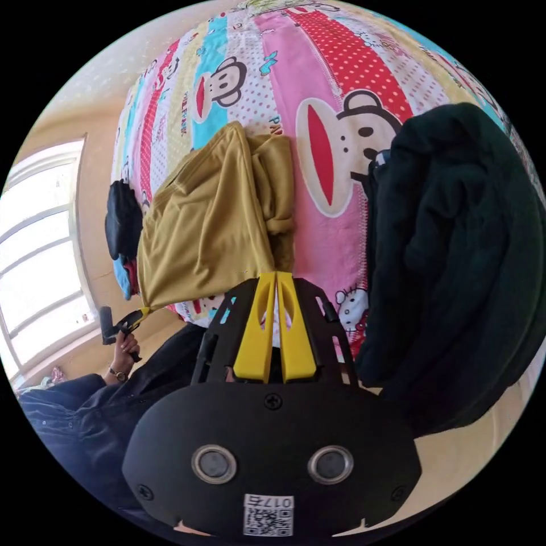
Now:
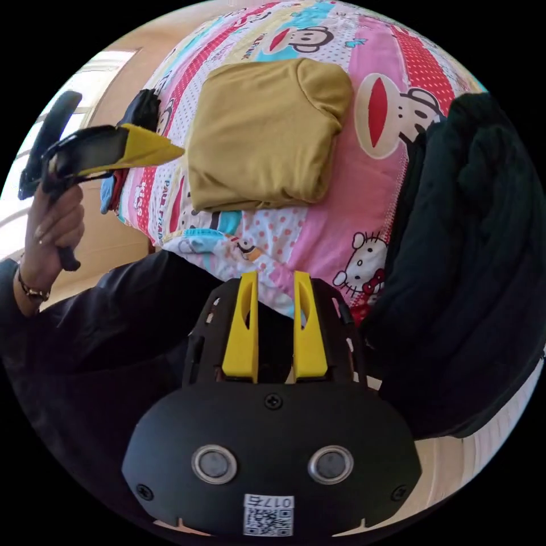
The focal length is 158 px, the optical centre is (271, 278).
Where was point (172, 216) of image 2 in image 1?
[193, 301]
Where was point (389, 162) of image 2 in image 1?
[349, 214]
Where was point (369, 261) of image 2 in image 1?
[354, 308]
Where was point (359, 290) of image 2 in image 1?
[353, 330]
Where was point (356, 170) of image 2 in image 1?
[321, 237]
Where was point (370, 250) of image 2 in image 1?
[352, 300]
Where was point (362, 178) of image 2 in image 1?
[328, 243]
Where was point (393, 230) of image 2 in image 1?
[368, 277]
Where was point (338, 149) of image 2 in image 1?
[300, 222]
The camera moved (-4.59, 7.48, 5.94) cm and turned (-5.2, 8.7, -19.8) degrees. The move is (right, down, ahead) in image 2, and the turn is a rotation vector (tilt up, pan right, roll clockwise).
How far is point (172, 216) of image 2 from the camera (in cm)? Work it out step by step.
Same point in image 1: (193, 301)
Lens distortion: too large to triangulate
Estimated depth: about 27.3 cm
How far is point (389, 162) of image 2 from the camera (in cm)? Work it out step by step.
Same point in image 1: (349, 214)
Lens distortion: too large to triangulate
Estimated depth: about 12.6 cm
